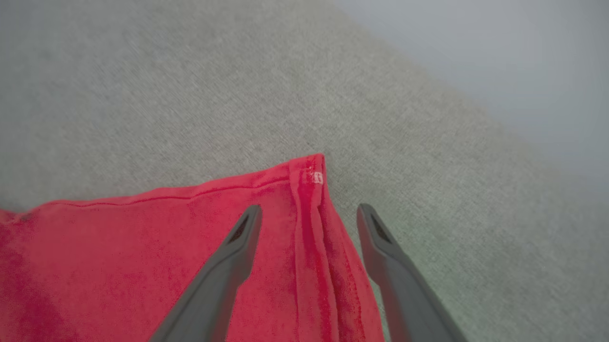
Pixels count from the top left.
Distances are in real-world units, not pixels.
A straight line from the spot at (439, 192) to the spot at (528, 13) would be 21.9 centimeters long.
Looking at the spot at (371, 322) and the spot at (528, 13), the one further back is the spot at (528, 13).
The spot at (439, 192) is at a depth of 15.4 centimeters.
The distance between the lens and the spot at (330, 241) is 13.3 centimeters.
